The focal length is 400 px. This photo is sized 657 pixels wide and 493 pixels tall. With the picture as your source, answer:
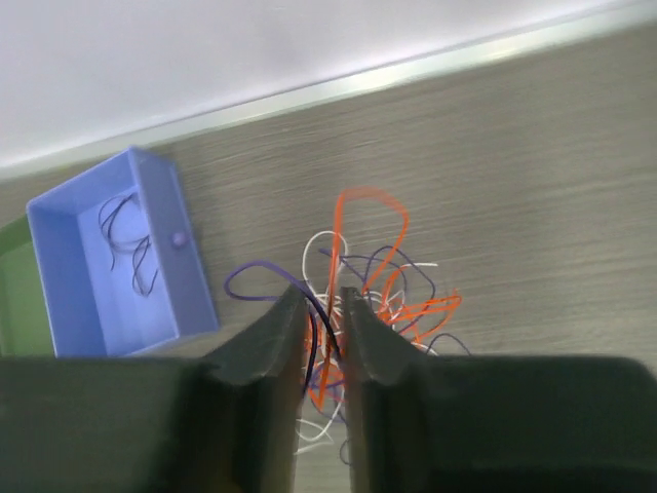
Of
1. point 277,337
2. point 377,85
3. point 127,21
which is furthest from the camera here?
point 377,85

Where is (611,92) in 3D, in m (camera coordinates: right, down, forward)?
(0.268, -0.146, 0.379)

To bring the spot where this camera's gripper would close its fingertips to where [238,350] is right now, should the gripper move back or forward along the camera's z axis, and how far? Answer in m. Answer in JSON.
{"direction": "back", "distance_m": 0.067}

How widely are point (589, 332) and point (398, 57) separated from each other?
1.134 feet

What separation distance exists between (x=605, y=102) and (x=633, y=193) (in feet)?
0.302

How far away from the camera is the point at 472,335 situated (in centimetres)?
39.3

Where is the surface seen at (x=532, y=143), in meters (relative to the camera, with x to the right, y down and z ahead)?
(0.200, -0.102, 0.395)

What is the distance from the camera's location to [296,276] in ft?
1.487

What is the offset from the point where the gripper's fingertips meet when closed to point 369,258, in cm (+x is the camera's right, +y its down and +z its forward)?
(4.4, -0.5, 28.2)

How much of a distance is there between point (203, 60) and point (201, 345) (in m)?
0.322

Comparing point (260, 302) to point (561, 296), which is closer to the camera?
point (561, 296)

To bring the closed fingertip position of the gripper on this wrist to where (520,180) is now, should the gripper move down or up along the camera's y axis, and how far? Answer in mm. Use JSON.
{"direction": "up", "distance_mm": 83}

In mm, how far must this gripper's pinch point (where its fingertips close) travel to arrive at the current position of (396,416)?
106

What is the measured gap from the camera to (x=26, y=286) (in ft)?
1.874

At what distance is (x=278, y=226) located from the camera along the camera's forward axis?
0.466m

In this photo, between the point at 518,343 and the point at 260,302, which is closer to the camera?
the point at 518,343

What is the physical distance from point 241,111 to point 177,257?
197 millimetres

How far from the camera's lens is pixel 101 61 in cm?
40.8

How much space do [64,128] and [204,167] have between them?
0.214 metres

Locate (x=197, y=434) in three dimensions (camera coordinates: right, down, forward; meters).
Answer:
(-0.012, 0.017, 0.036)

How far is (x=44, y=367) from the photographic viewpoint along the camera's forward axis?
34 millimetres

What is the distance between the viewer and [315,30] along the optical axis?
39.6 centimetres

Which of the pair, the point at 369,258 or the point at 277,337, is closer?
the point at 277,337

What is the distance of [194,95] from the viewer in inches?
19.33

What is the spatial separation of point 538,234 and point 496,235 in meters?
0.038

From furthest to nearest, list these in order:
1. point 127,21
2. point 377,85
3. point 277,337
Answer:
point 377,85 → point 127,21 → point 277,337

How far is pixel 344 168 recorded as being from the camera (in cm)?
44.9
